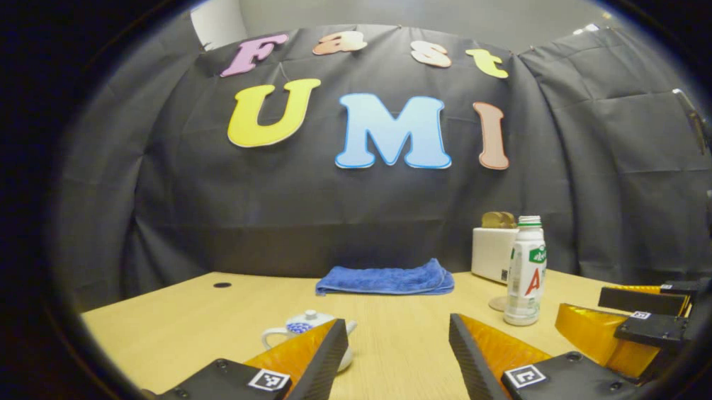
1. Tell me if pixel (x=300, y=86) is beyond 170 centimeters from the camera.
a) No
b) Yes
a) No
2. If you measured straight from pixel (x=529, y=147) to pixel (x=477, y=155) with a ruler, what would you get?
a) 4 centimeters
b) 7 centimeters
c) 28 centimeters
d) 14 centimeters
c) 28 centimeters
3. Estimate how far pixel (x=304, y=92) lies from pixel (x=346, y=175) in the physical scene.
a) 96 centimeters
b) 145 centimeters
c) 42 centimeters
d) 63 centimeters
c) 42 centimeters
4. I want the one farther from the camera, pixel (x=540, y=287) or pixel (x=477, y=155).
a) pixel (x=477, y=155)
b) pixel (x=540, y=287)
a) pixel (x=477, y=155)
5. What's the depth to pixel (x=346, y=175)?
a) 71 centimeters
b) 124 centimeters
a) 71 centimeters
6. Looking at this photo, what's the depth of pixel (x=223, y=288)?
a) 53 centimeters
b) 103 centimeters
a) 53 centimeters
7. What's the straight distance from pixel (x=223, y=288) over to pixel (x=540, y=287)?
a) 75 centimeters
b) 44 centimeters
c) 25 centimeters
a) 75 centimeters
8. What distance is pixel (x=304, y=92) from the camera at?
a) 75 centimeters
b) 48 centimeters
a) 75 centimeters
